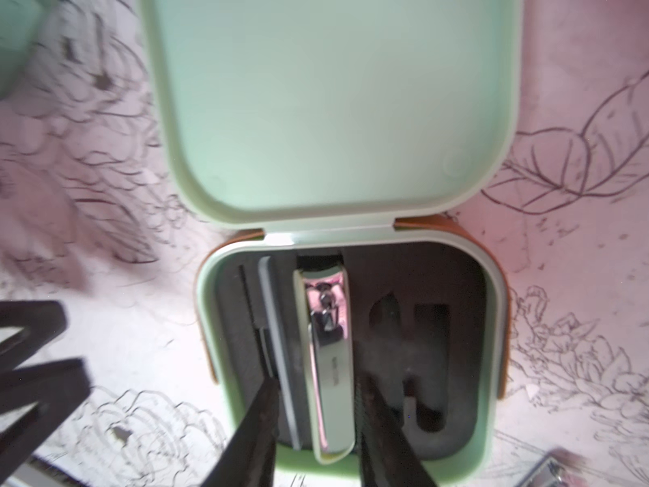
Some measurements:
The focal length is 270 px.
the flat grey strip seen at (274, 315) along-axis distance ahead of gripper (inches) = 0.7
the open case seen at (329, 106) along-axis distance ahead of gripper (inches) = 1.2
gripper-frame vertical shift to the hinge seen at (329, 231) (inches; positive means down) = -1.9
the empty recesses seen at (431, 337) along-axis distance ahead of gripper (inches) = 0.5
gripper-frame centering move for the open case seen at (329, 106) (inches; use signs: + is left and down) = [-0.1, -3.3]
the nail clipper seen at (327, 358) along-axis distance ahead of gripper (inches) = 0.4
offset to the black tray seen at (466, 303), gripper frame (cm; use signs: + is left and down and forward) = [-5.1, -2.7, 1.3]
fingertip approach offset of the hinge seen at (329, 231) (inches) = 0.7
